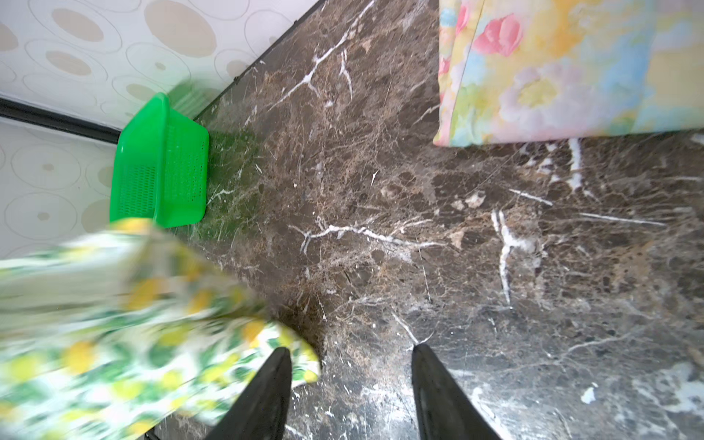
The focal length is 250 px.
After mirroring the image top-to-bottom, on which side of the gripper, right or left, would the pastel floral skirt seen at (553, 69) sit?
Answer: right
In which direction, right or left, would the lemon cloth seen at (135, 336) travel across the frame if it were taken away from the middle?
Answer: left
